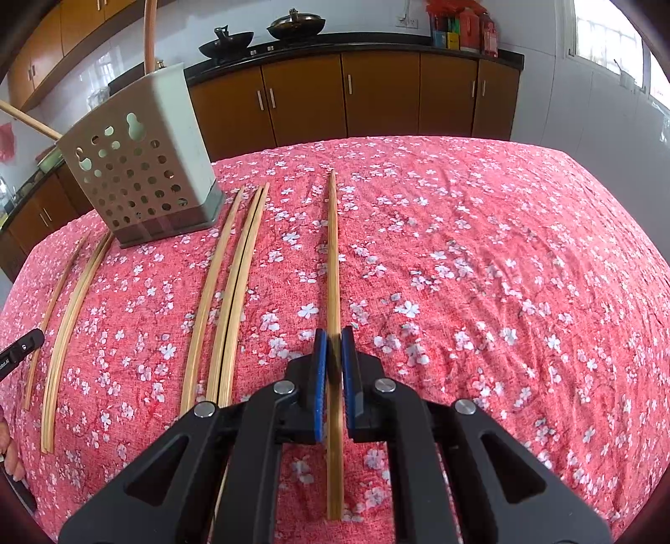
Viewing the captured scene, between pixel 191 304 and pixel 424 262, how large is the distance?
0.153m

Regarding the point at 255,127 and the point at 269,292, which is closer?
the point at 269,292

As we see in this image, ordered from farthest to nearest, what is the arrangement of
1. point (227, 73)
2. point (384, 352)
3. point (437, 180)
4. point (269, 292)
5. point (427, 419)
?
point (227, 73) > point (437, 180) > point (269, 292) > point (384, 352) > point (427, 419)

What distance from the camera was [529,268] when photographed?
0.145m

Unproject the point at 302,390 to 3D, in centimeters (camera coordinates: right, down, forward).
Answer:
(-1.1, 4.0, 8.0)

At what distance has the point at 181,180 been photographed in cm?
16.6

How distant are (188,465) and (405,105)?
1.478 meters

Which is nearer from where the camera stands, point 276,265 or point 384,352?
point 384,352

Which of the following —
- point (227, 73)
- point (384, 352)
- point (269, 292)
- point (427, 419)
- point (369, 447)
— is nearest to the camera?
point (427, 419)

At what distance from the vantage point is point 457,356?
0.375ft

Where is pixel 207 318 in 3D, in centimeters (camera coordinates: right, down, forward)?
(-7.7, 2.8, 14.2)

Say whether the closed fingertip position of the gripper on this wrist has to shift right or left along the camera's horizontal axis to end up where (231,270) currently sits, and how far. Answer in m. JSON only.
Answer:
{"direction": "left", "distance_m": 0.069}

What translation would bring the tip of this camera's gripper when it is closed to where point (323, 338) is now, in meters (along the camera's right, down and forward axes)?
(-0.006, -0.007, -0.018)

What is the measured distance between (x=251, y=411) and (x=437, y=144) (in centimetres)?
34.0

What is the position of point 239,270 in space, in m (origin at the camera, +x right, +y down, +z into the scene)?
(-0.063, -0.001, 0.163)

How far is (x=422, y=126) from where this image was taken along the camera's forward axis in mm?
1224

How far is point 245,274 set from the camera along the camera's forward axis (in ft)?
0.526

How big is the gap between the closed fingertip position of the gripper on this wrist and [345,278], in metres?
0.041

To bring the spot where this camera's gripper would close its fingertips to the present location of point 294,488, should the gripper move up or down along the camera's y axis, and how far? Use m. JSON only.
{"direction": "down", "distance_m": 0.057}

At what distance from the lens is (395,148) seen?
0.276m

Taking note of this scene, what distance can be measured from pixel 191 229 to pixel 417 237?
186mm

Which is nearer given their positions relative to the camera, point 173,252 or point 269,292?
point 269,292

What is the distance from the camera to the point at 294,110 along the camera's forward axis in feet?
3.526

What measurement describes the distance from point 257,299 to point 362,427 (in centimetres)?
10.4

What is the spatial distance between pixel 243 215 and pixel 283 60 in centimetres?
113.4

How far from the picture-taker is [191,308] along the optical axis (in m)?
0.149

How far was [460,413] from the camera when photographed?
61mm
